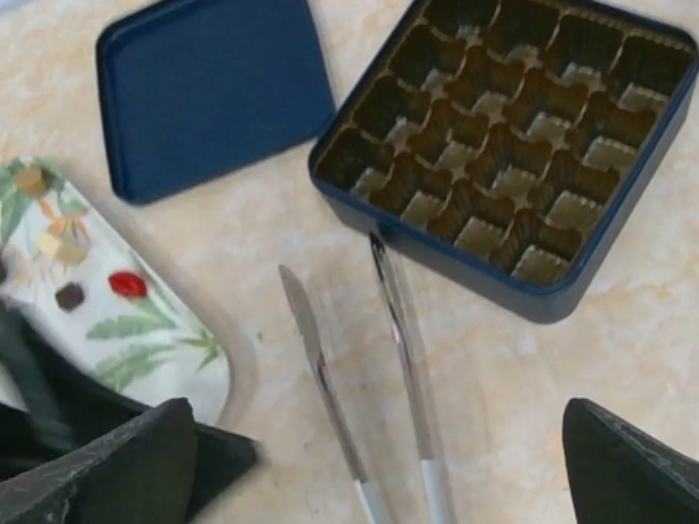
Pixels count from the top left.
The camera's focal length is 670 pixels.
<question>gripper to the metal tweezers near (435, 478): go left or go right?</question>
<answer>right</answer>
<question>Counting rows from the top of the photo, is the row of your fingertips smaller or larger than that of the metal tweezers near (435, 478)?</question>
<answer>smaller</answer>
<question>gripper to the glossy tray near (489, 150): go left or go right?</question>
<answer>right</answer>
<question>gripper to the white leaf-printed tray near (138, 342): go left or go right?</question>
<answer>left</answer>
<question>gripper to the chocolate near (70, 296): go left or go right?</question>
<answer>left</answer>
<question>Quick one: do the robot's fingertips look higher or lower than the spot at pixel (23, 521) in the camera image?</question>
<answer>higher</answer>
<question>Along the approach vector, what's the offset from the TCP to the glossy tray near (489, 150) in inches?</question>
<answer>10.6</answer>
